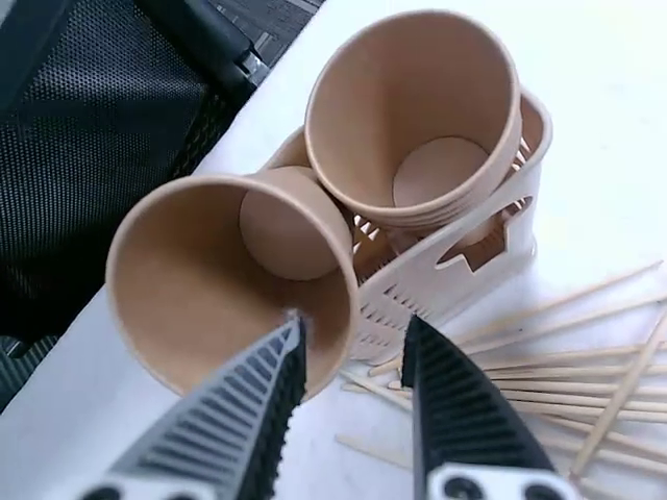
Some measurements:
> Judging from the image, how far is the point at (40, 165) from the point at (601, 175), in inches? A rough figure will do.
17in
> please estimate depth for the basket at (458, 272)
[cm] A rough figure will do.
24cm
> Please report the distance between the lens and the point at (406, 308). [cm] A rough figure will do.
24cm
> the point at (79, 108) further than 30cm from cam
yes
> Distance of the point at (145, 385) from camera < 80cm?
yes
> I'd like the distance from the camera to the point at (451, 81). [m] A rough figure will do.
0.19m
